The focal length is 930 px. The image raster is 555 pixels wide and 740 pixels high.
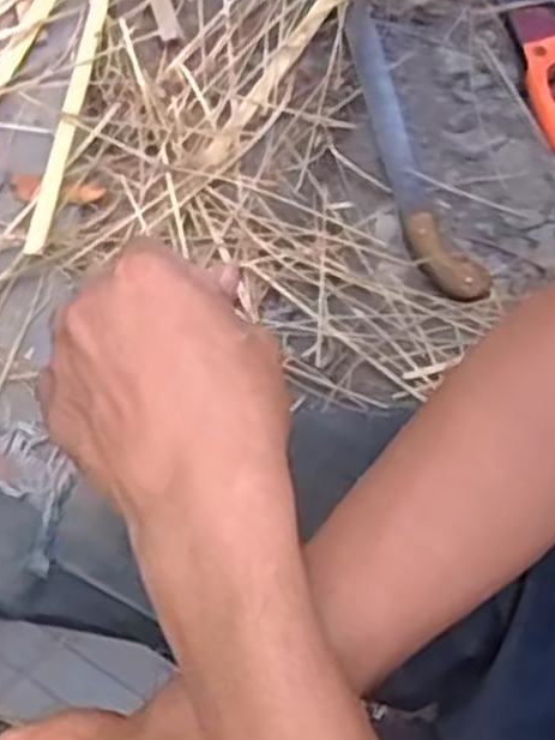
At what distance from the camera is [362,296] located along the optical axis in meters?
0.85

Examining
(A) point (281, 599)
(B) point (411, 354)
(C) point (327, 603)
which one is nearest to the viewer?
(A) point (281, 599)

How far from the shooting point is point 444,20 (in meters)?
0.89

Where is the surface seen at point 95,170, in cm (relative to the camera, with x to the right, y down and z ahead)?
(-17.0, -18.6, 85.9)

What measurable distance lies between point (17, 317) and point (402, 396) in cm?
35.4

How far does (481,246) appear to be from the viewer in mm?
858

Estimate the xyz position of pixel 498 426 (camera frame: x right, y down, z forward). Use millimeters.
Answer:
(86, 22, 367)

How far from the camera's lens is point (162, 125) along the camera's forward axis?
0.87 meters

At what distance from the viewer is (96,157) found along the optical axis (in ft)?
2.82

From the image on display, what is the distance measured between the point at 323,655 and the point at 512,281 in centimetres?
61.6

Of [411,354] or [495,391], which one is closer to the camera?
[495,391]

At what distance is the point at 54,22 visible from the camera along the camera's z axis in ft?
2.91

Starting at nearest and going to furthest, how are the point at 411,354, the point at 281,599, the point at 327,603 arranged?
the point at 281,599, the point at 327,603, the point at 411,354

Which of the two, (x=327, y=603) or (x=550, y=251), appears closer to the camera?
(x=327, y=603)

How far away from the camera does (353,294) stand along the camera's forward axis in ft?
2.78

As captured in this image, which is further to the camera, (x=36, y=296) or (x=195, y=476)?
(x=36, y=296)

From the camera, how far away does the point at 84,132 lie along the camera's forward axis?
0.83 meters

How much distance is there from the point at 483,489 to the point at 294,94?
0.61 metres

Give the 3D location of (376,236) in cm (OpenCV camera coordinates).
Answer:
(9.1, -12.3, 85.7)

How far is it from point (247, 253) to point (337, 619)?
1.745 ft

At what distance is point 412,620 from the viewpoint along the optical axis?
0.36 metres

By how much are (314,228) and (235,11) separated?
0.24 m

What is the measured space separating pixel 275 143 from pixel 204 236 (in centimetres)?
11.6
